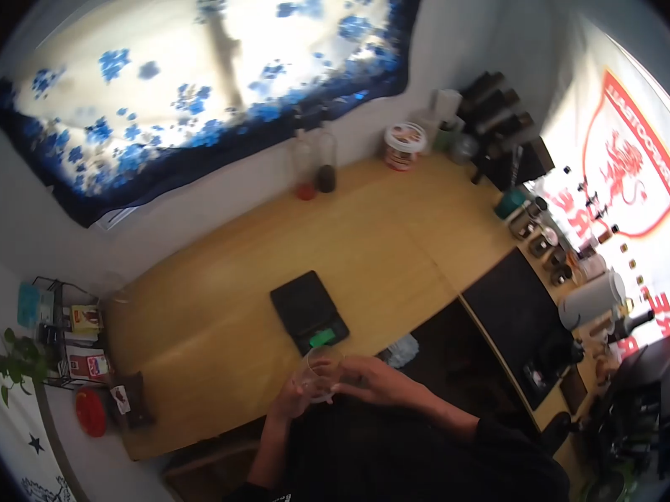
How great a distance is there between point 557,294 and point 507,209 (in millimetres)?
342

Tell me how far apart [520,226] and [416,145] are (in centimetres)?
44.2

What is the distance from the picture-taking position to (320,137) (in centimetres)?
62.1

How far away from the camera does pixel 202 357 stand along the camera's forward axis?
575 millimetres

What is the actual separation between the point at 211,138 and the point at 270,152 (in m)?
0.163

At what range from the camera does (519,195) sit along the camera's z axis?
2.373 feet

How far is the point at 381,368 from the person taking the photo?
1.288 feet

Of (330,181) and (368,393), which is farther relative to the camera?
(330,181)

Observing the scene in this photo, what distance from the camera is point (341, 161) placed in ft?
2.453

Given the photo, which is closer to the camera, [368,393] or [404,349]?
[368,393]

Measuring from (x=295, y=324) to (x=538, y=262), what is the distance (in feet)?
2.546

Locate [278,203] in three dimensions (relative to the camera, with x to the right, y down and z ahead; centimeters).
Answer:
(-17.6, -14.7, 78.1)

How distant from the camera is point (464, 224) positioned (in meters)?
0.748

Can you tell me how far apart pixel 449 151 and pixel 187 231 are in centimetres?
92.6

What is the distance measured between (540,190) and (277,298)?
3.188 feet

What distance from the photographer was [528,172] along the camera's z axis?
0.673 metres

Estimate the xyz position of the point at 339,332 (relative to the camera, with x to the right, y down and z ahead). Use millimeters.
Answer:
(10, 199, 605)

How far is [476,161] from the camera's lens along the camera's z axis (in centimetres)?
81.3

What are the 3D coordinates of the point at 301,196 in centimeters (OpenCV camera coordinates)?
(-10.4, -17.1, 78.7)

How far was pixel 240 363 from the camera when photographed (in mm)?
570
